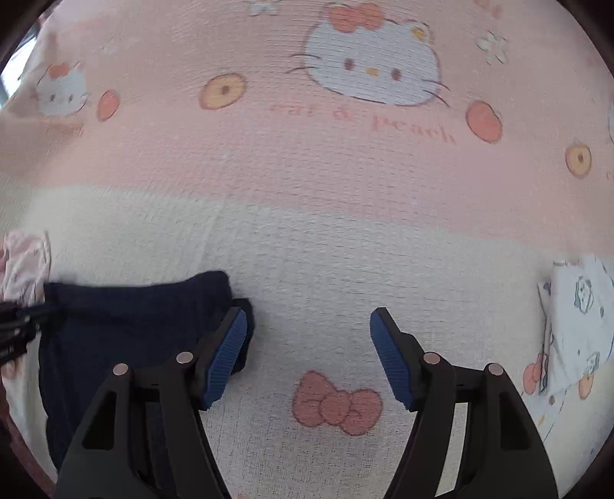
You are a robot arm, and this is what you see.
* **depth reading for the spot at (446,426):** 0.045m
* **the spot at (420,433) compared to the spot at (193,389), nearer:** the spot at (420,433)
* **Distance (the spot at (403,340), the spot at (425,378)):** 0.022m
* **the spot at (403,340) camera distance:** 0.089m
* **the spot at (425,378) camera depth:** 0.069m
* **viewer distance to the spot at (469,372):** 0.069m
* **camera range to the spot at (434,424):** 0.047m
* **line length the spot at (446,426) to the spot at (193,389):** 0.082m
